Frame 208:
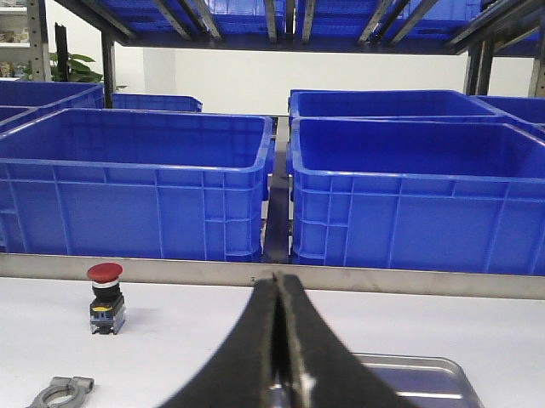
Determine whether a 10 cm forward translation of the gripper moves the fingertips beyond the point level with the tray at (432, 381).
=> no
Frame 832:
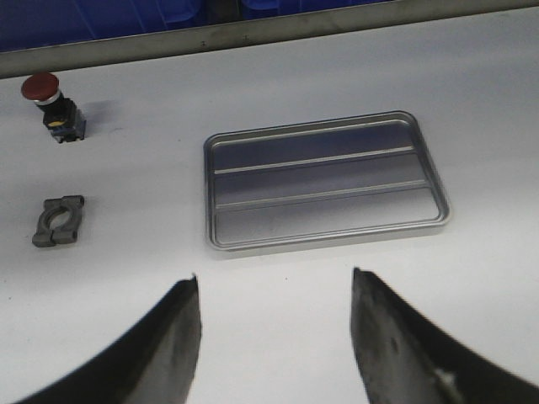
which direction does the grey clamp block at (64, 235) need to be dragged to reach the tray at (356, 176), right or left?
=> right
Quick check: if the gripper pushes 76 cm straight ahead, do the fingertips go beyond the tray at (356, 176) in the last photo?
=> yes
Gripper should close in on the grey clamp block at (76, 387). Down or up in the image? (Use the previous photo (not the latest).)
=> down
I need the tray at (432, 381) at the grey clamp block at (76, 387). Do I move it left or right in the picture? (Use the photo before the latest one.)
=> left
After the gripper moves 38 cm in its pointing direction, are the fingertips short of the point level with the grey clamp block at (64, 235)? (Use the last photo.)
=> no
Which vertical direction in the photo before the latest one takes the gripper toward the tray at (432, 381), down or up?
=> down
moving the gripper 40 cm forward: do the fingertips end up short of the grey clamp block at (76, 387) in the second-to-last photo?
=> no
